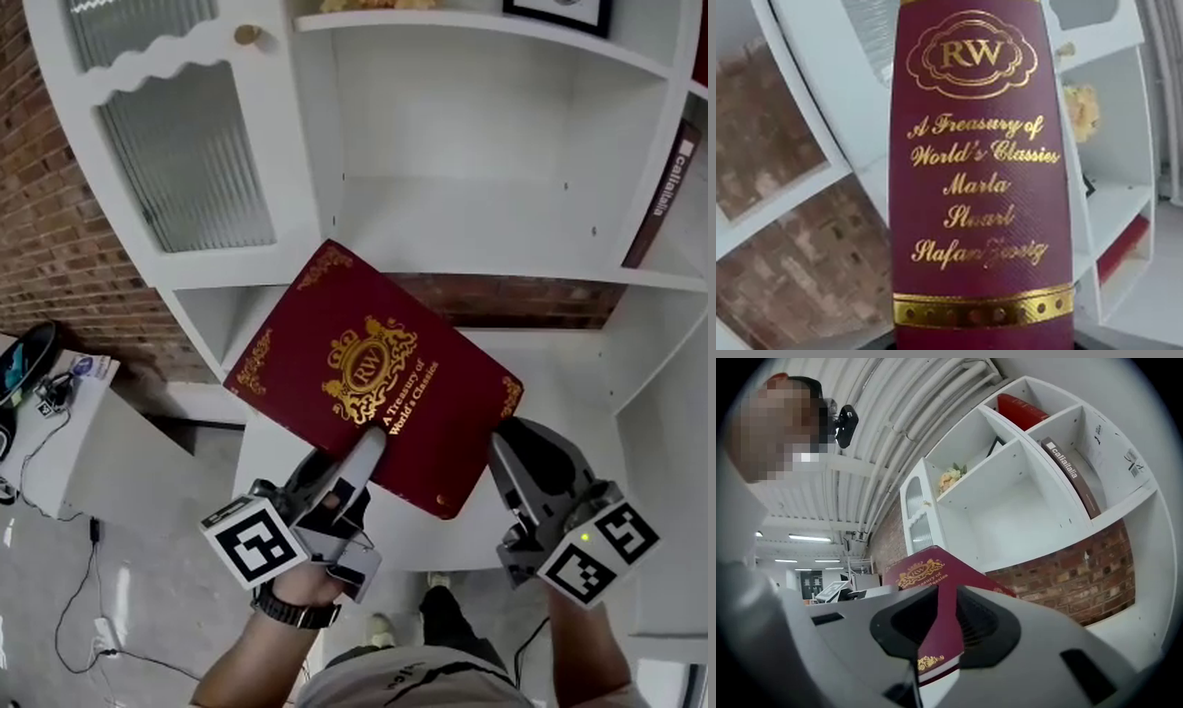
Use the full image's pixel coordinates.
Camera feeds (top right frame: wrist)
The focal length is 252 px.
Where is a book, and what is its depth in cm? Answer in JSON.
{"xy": [982, 272], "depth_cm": 7.0}
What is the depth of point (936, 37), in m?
0.07
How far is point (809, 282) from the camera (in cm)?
50.4
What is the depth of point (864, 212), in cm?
54.6
